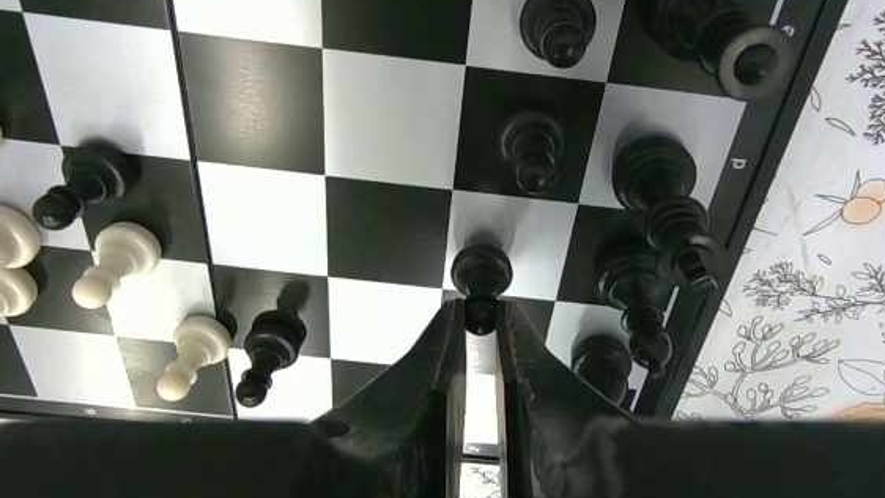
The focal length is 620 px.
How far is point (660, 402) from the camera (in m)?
0.20
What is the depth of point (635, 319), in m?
0.15
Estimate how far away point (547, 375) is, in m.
0.10
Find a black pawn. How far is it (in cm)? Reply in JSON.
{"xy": [98, 172], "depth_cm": 14.5}
